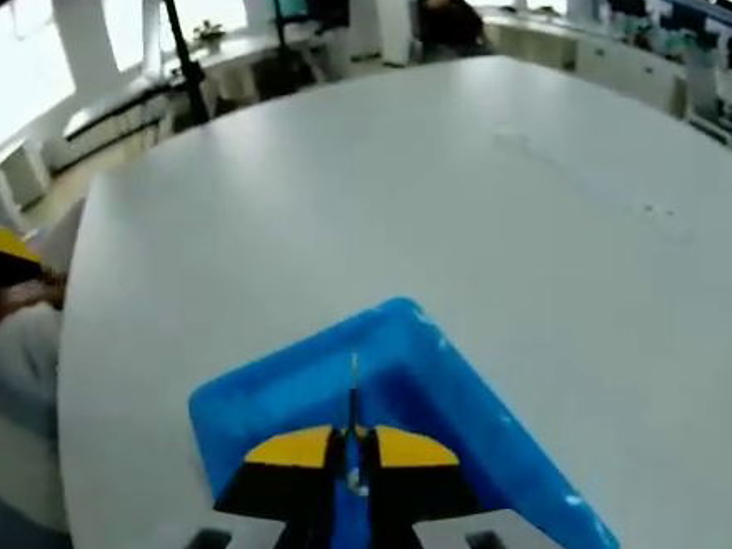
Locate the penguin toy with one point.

Not in this picture.

I'd like the distance from the camera to the container at x=446, y=362. Say it as you would aloud.

Sixteen centimetres.

